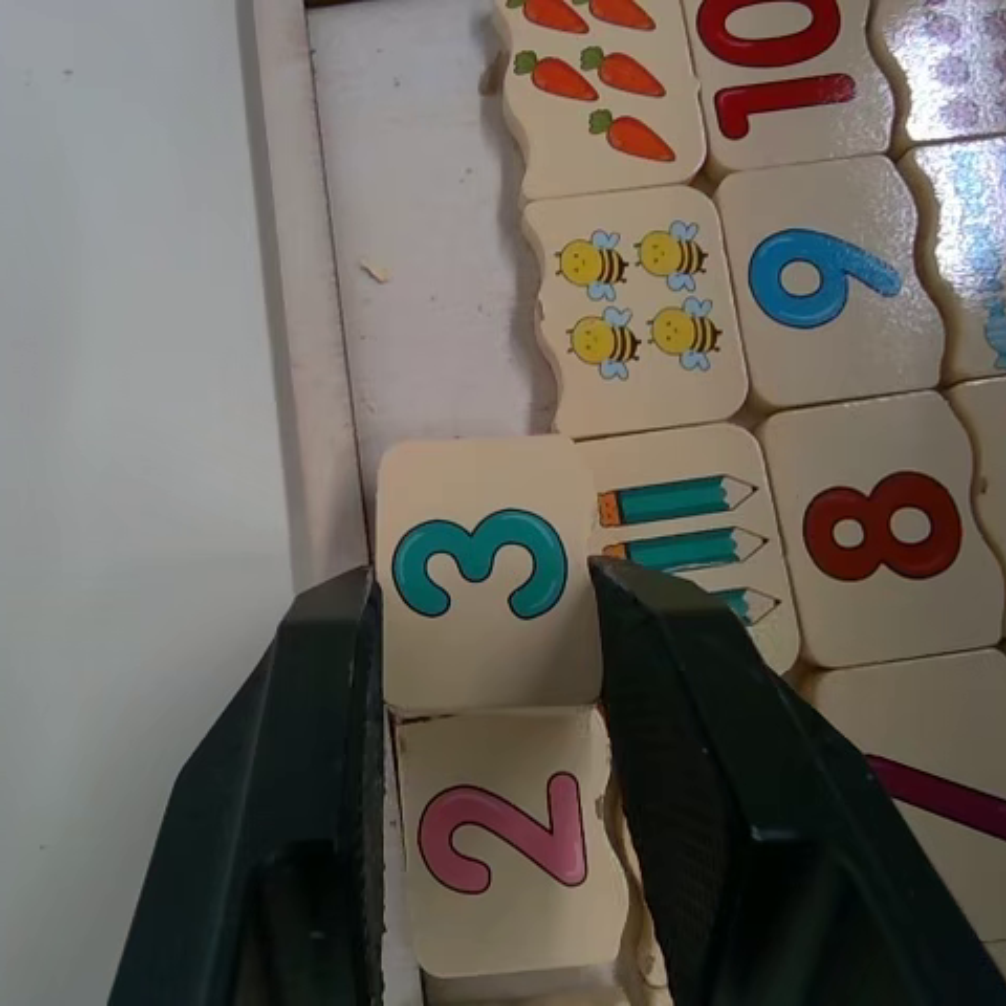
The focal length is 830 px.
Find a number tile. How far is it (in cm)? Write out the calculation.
Position in the image: (895, 575)
Opposite edges: (858, 403), (912, 657)
Apparent span = √((912 - 858)² + (657 - 403)²) = 260 px
Physical span ≈ 3.5 cm
Distance from the camera = focal length × physical span / apparent span = 830 × 3.5 / 260 = 11.2 cm
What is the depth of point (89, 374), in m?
0.127
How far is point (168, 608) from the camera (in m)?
0.120
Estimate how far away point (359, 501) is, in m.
0.117
